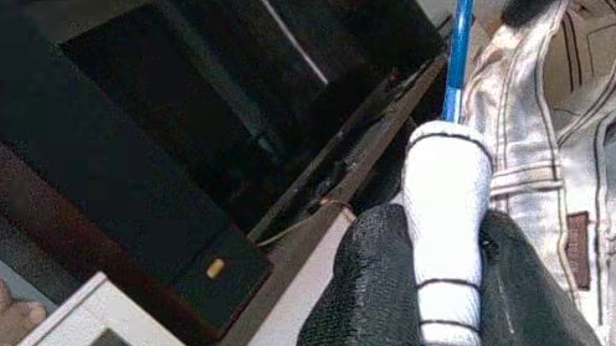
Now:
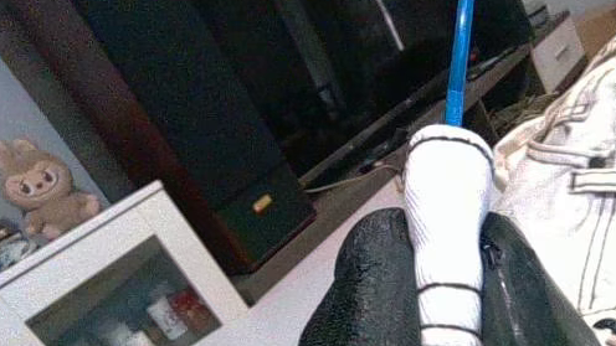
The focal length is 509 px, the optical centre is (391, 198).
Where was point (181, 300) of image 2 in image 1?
out of view
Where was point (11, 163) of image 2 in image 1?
out of view
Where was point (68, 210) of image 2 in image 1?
[11, 324]
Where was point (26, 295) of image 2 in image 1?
out of view
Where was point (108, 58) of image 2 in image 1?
[22, 160]
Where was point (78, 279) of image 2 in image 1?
out of view
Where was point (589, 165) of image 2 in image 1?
hidden
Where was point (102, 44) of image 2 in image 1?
[12, 147]
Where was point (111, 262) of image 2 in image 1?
out of view
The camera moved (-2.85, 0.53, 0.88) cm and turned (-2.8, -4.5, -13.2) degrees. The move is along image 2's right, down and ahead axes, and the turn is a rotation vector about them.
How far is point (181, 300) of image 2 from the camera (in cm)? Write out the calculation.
Same point in image 1: out of view, so can't triangulate
Depth ≈ 100.0 cm
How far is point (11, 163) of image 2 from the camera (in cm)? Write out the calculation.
Same point in image 1: out of view, so can't triangulate
Depth ≈ 105.3 cm
